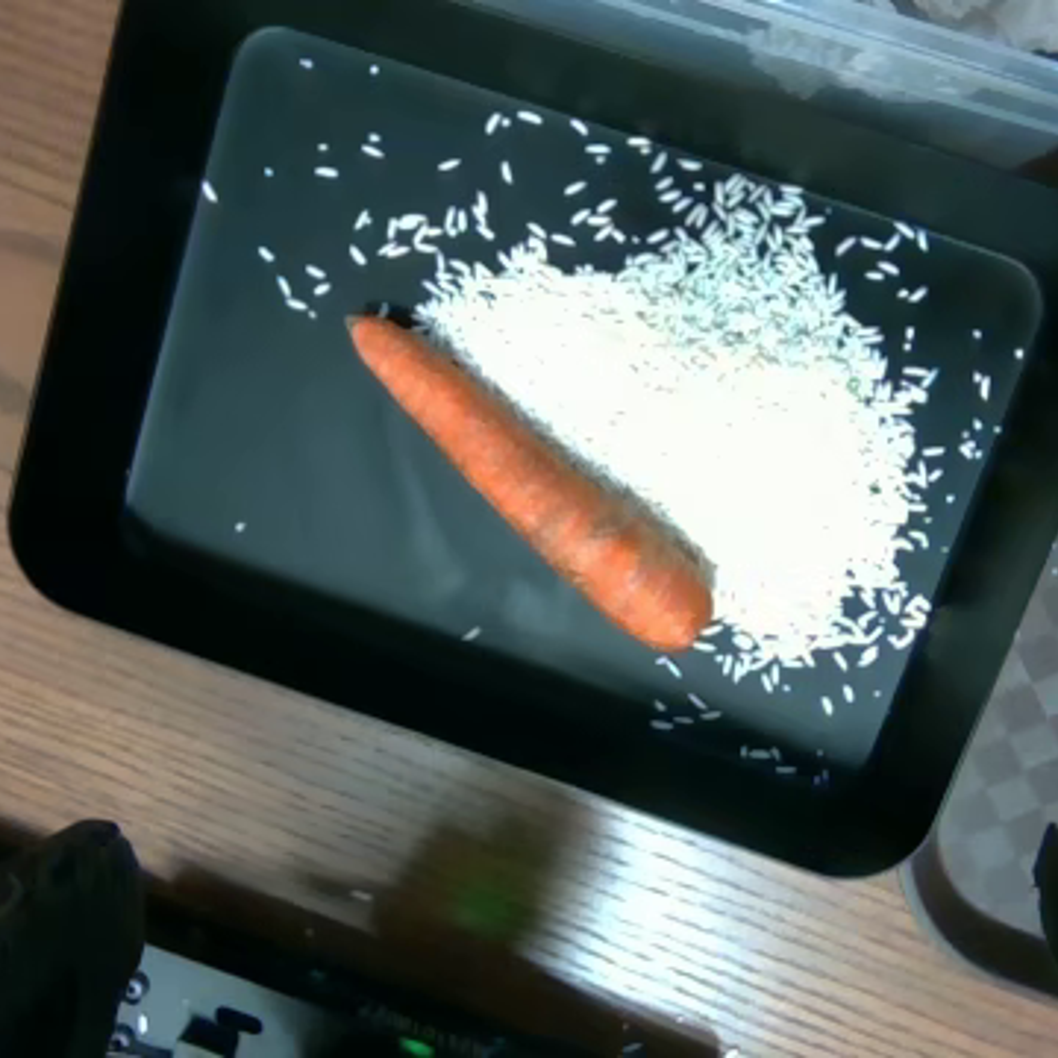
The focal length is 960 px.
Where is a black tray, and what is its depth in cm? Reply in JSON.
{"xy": [174, 436], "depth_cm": 30.0}
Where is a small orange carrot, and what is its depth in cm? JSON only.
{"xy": [606, 545], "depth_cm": 26.8}
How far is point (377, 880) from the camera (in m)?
0.32
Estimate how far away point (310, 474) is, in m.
0.30
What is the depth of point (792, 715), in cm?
29.4
